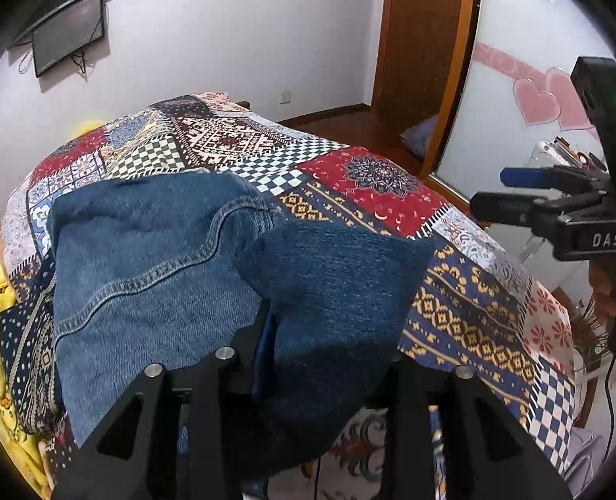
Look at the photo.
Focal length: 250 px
Depth ordering question: the surface at x=210, y=391 in front of the surface at x=221, y=118 relative to the camera? Answer yes or no.

yes

How far away does the surface at x=225, y=387 sit from the point where this was shot? Roughly is fine. Don't use digits.

six centimetres

which of the surface at x=388, y=72 and the jacket at pixel x=152, y=262 does the camera see from farther away

the surface at x=388, y=72

Between the bedspread at pixel x=489, y=309 and the surface at x=186, y=263, what's closest to the camera?

the surface at x=186, y=263

Depth check: is the surface at x=301, y=198 in front of the surface at x=479, y=307 from the camera's point of view? Answer yes or no.

no

